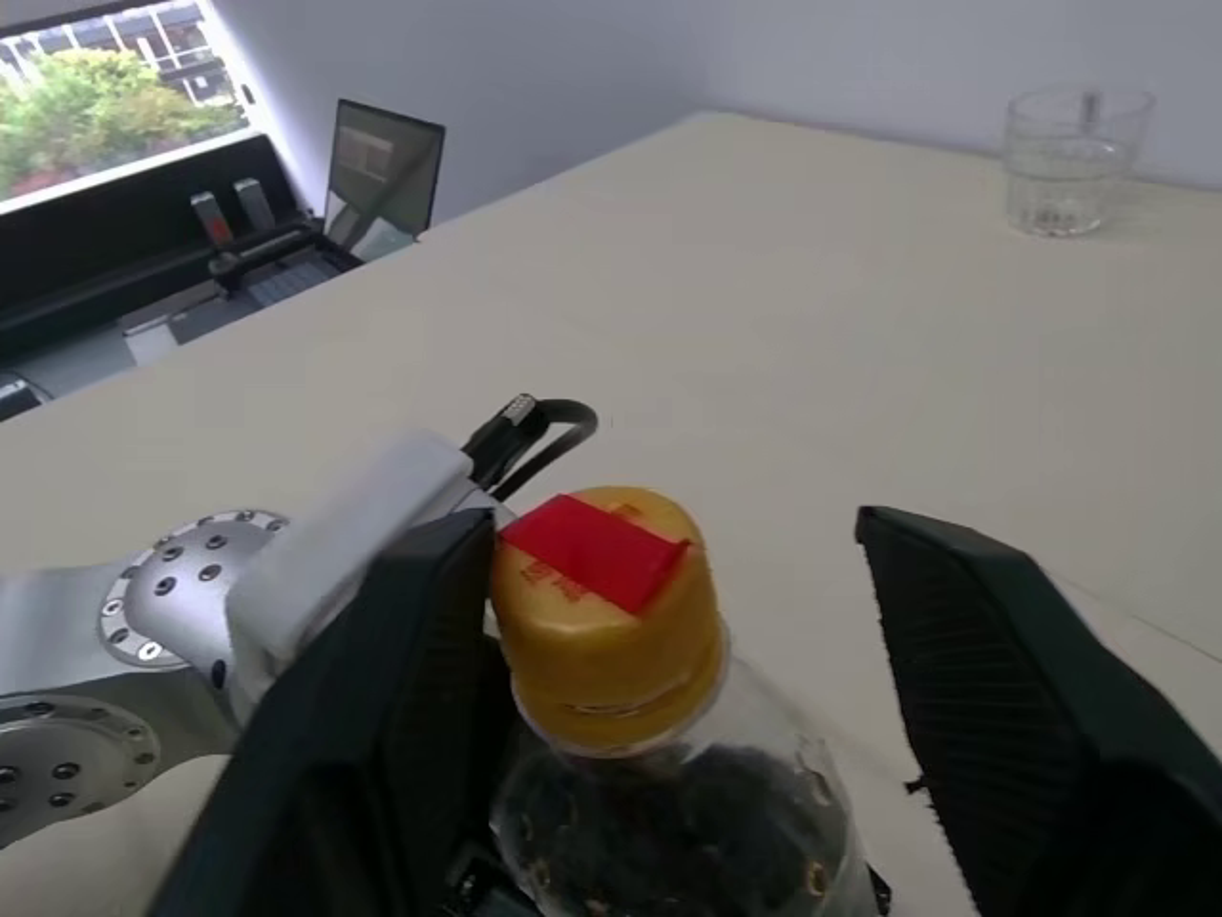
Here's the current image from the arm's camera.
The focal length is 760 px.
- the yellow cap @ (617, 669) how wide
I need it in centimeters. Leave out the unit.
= 2.6
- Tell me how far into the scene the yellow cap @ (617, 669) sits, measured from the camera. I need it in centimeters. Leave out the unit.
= 8.4
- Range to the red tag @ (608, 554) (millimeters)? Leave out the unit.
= 90
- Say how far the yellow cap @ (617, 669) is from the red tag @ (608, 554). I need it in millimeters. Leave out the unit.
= 13
